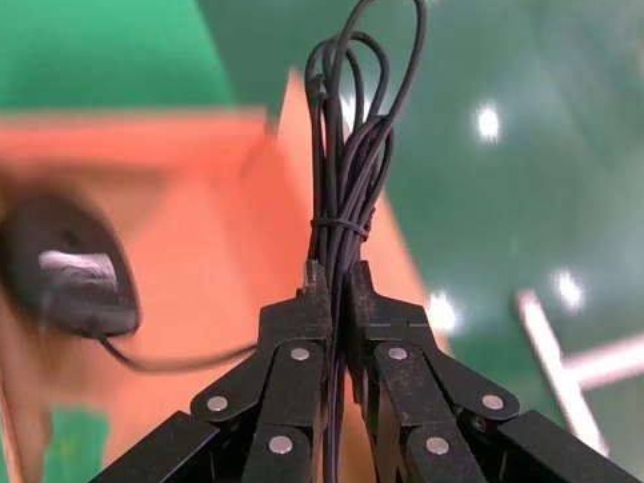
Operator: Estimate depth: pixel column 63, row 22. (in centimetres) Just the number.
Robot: 40.7
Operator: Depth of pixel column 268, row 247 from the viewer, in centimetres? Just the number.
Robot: 40.5
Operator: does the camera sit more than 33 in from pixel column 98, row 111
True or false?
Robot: False
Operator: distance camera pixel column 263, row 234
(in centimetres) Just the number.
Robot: 40.8
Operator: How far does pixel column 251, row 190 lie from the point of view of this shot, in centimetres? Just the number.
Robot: 41.7
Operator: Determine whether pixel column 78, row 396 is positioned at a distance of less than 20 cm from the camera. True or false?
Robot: False
